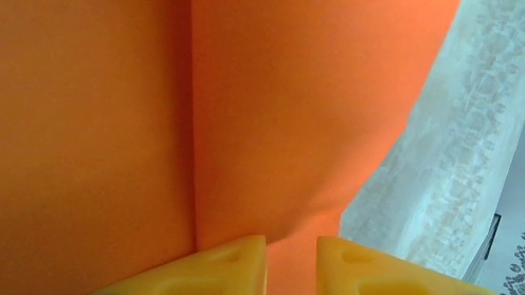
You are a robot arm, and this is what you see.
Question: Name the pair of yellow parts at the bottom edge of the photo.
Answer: They are the fingers of the gripper that the camera is mounted on.

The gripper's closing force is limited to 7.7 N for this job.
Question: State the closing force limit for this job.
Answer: The closing force is limited to 7.7 N.

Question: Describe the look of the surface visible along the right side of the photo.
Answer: It is a pale, whitish-grey surface with a mottled pattern.

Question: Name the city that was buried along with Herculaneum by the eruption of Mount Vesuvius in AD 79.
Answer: The city was Pompeii.

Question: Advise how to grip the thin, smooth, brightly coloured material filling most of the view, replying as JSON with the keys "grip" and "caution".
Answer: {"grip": "pinch a free edge lightly between the fingers", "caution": "move slowly to avoid creasing or tearing it"}

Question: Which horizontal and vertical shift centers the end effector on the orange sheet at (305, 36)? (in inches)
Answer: 0.1 in right, then 1.9 in up

